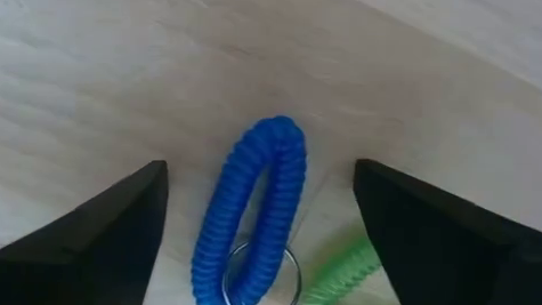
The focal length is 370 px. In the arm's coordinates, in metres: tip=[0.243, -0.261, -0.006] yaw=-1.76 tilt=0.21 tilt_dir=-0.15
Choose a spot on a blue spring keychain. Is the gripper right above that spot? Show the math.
Blue spring keychain: pixel (255, 207)
Going straight down, the gripper lands at: (258, 172)
Offset right in the image ≈ -0.001 m
Offset up in the image ≈ -0.010 m
Image right, in the arm's axes = (cos(yaw), sin(yaw)) = (cos(-1.76), sin(-1.76)) = (-0.188, -0.982)
Image up, in the arm's axes = (-sin(yaw), cos(yaw)) = (0.982, -0.188)
Move = offset right * image right + offset up * image up = -0.001 * (-0.188, -0.982) + (-0.010) * (0.982, -0.188) = (-0.010, 0.003) m
Goal = tip + move = (0.243, -0.261) + (-0.010, 0.003) = (0.233, -0.258) m
Distance to move = sqrt((-0.010)^2 + 0.003^2) = 0.010 m
Lined up (within 0.02 m)? 0.010 < 0.02, so yes
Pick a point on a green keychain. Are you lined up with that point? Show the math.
Green keychain: pixel (341, 270)
Going straight down, the gripper lands at: (258, 172)
Offset right in the image ≈ 0.026 m
Offset up in the image ≈ -0.031 m
Image right, in the arm's axes = (cos(yaw), sin(yaw)) = (cos(-1.76), sin(-1.76)) = (-0.188, -0.982)
Image up, in the arm's axes = (-sin(yaw), cos(yaw)) = (0.982, -0.188)
Move = offset right * image right + offset up * image up = 0.026 * (-0.188, -0.982) + (-0.031) * (0.982, -0.188) = (-0.035, -0.020) m
Goal = tip + move = (0.243, -0.261) + (-0.035, -0.020) = (0.208, -0.281) m
Distance to move = sqrt((-0.035)^2 + (-0.020)^2) = 0.040 m
Lined up (within 0.02 m)? 0.040 >= 0.02, so no
